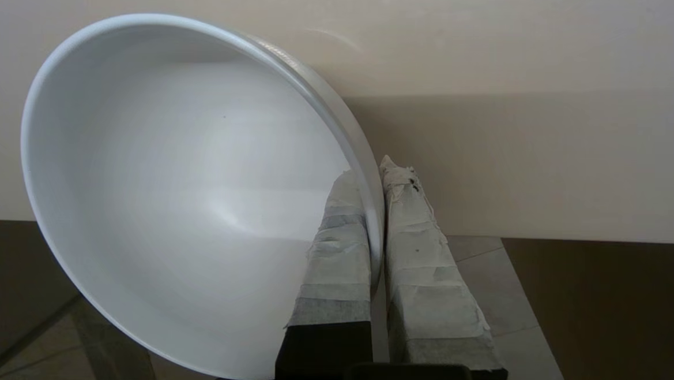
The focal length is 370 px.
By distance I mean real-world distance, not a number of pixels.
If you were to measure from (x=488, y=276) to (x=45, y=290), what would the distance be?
139.7 centimetres

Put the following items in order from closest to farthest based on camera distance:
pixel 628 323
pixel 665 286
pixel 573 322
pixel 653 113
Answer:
pixel 653 113
pixel 665 286
pixel 628 323
pixel 573 322

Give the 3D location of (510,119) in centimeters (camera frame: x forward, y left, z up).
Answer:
(15.3, -7.2, 2.9)

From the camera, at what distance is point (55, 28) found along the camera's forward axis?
0.174m

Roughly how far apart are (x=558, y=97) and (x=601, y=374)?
0.433 meters

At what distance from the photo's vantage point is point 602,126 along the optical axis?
148 mm

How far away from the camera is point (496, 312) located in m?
1.249

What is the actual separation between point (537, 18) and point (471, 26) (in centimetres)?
2.4

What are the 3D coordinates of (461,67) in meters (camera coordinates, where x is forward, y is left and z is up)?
(0.149, -0.050, 0.049)

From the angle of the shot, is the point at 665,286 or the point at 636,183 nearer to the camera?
the point at 636,183

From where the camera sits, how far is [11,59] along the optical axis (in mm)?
182

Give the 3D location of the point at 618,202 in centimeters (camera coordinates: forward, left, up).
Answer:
(15.8, -12.2, -0.6)

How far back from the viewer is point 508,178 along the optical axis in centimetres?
16.2

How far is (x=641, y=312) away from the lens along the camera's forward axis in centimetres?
33.3

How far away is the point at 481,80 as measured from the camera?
0.490ft

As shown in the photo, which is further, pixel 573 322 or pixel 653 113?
pixel 573 322

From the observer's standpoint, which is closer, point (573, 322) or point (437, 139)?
point (437, 139)

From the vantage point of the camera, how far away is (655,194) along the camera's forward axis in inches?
6.06

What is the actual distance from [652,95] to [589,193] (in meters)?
0.044

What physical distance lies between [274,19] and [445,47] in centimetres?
7.1

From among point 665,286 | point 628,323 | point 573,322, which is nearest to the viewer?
point 665,286

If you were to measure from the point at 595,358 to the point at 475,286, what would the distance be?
79.6 centimetres

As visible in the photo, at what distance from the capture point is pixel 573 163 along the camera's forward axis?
0.155 m
